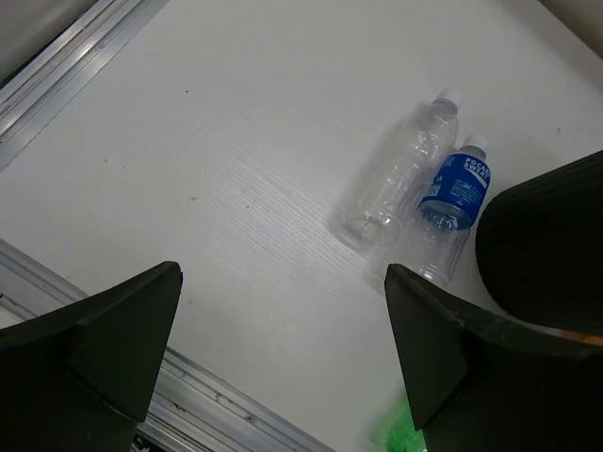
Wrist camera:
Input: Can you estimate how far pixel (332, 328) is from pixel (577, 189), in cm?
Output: 27.4 centimetres
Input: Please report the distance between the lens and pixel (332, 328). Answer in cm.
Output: 40.0 centimetres
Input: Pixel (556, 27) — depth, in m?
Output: 0.557 metres
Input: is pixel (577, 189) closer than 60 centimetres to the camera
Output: yes
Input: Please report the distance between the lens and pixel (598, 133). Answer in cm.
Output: 55.0 centimetres
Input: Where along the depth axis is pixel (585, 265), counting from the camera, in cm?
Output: 32.6 centimetres
